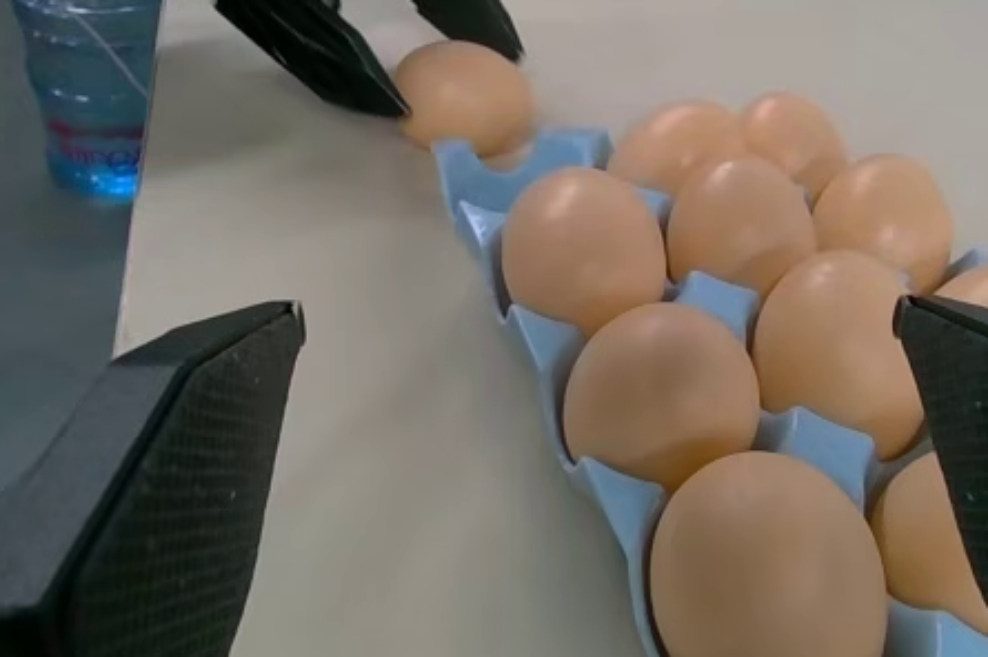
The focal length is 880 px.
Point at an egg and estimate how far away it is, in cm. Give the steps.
Pixel: (767, 593)
Edge pixels: (656, 530), (883, 643)
Span in pixels = sqrt((883 - 656)^2 + (643 - 530)^2) = 254 px
Actual span ≈ 4.5 cm
Depth = focal length * actual span / span in pixels = 880 * 4.5 / 254 = 15.6 cm
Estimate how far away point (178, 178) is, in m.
0.318
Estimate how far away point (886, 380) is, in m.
0.210
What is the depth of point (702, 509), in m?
0.169
